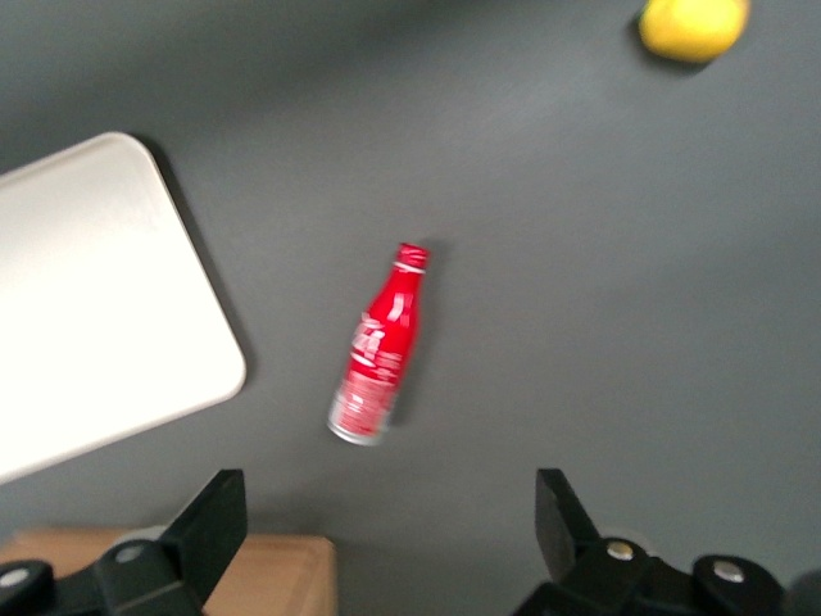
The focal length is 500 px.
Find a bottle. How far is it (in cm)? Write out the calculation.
Pixel: (379, 344)
Edge pixels: (354, 443), (417, 245)
Apparent size = sqrt((417 - 354)**2 + (443 - 245)**2) = 208 px
Real size ~ 18.9 cm
Distance = focal length * real size / apparent size = 500 * 18.9 / 208 = 45.4 cm
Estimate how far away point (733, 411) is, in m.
0.486
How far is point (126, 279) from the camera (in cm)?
47.4
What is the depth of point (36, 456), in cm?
50.5
